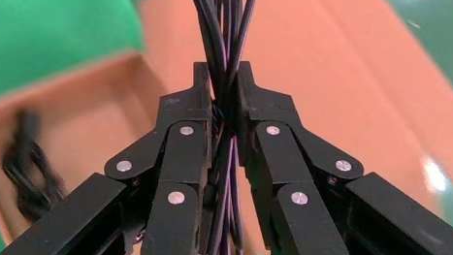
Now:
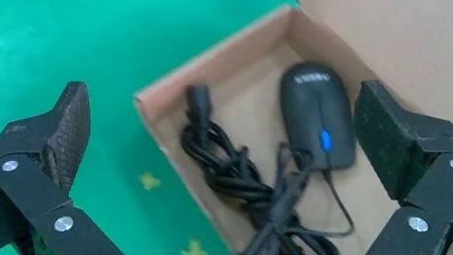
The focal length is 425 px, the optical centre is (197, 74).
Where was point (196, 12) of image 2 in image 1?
[50, 20]
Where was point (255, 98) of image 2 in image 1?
[85, 123]
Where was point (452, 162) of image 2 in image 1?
on the gripper
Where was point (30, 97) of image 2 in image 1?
out of view
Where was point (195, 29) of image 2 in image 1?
[44, 39]
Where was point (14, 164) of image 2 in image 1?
on the gripper
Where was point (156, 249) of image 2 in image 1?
out of view
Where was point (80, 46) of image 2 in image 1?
out of view
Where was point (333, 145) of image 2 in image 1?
hidden
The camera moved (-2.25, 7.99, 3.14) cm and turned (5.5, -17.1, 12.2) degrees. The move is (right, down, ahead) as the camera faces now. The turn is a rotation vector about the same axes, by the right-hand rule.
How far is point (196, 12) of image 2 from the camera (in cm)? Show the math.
Match in image 1: (50, 20)
Lens distortion: small
With the camera's turn undone = (50, 20) rotated by (-5.5, 17.1, -12.2) degrees = (179, 80)
Parallax in y = 80 - 12 = 68 px
Pixels from centre = 80 - 74 = 6 px
Depth = (focal length * move down - pixels from centre * move ahead) / parallax = (425 * 7.99 - 6 * 3.14) / 68 = (3395.75 - 18.84) / 68 = 3376.91 / 68 = 49.7 cm
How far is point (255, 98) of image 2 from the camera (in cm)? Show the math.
Match in image 1: (85, 123)
Lens distortion: small
With the camera's turn undone = (85, 123) rotated by (-5.5, 17.1, -12.2) degrees = (230, 172)
Parallax in y = 172 - 98 = 74 px
Pixels from centre = 172 - 74 = 98 px
Depth = (focal length * move down - pixels from centre * move ahead) / parallax = (425 * 7.99 - 98 * 3.14) / 74 = (3395.75 - 307.72) / 74 = 3088.03 / 74 = 41.7 cm
